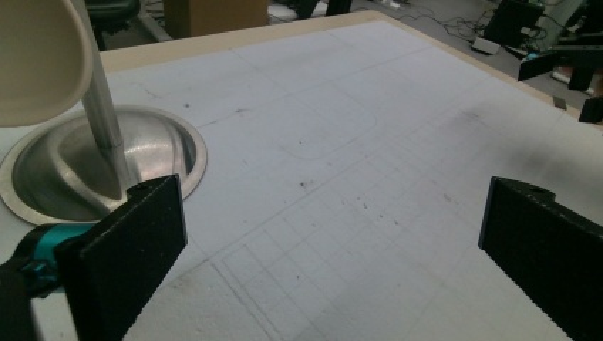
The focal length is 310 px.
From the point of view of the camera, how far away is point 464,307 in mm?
226

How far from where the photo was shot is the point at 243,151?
0.969ft

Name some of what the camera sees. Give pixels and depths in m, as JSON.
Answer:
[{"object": "cream spoon bowl", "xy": [34, 58], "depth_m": 0.142}]

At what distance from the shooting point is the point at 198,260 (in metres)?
0.211

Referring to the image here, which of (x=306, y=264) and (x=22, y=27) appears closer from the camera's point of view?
(x=22, y=27)

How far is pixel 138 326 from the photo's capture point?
0.580 ft

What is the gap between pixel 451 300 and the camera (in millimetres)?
228

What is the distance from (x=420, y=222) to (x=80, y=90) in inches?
10.29

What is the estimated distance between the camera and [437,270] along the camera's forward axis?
24.4 centimetres

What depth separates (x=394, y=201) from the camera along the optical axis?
0.947 feet

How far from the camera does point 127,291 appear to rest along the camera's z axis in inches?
2.56

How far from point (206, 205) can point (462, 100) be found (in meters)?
0.414

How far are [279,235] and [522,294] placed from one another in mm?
199

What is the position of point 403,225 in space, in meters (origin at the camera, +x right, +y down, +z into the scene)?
(0.089, 0.048, 0.270)

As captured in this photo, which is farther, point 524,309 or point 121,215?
point 524,309

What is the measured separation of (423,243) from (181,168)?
213mm

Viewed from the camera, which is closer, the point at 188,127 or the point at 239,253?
the point at 239,253

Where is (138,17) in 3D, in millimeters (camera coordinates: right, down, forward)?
(-917, -858, 1722)
